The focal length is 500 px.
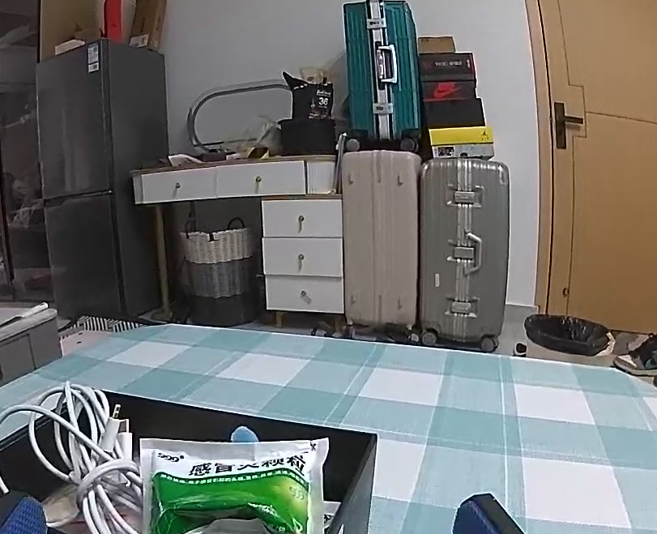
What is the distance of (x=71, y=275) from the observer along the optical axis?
237.1 cm

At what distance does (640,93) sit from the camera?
1970 millimetres

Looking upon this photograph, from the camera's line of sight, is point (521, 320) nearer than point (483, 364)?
No

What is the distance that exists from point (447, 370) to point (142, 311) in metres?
2.156

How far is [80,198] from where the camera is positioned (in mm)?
2274

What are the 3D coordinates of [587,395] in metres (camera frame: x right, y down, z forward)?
(0.270, 0.116, 0.450)

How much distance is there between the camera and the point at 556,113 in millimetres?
2117

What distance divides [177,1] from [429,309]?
214.7cm

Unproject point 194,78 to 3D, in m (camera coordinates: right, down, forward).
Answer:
(-0.682, -1.056, 2.521)

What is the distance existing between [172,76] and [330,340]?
241.8cm

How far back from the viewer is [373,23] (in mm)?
1846

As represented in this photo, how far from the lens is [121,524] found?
0.165 meters

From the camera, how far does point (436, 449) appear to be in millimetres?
352

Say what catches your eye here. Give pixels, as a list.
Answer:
- coiled white cable [86, 456]

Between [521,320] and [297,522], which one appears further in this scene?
[521,320]

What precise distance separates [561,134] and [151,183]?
192.9 centimetres

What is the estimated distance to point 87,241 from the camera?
2.302m

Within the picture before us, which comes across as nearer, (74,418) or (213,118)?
(74,418)
